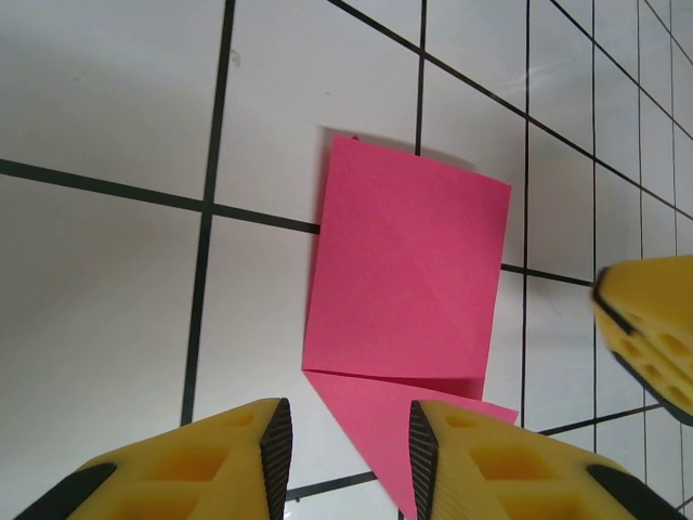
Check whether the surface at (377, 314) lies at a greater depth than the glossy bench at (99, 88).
yes
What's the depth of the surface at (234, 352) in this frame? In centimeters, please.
14.7 centimeters
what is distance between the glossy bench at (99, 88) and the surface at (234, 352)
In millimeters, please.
92 millimeters
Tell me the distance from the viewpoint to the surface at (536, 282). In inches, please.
10.7 inches
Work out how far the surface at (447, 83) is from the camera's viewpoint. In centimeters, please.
22.6 centimeters
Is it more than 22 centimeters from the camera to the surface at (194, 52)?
no
